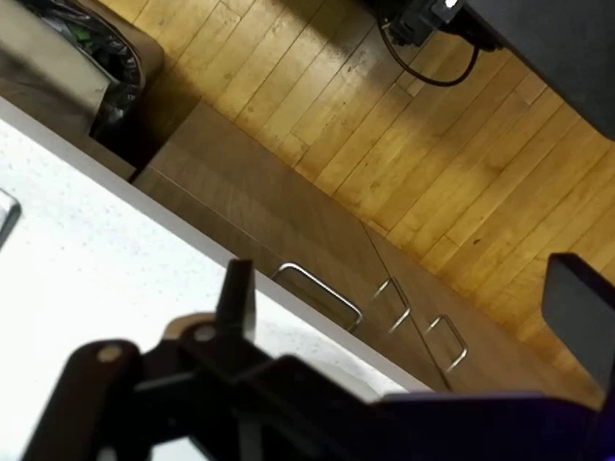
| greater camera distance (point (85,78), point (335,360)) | point (85,78) |
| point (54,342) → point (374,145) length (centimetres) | 96.4 |
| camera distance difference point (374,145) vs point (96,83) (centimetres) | 53.9 |
